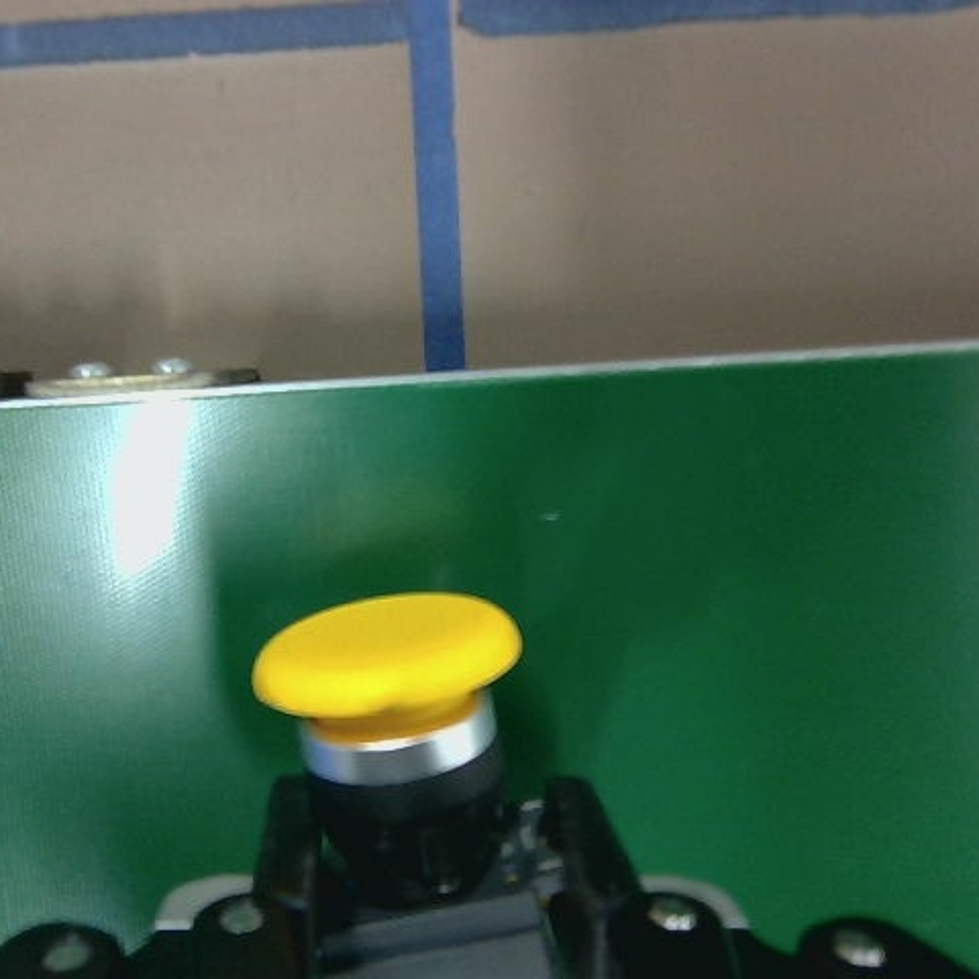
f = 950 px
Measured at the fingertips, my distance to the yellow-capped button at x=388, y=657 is 4 centimeters.
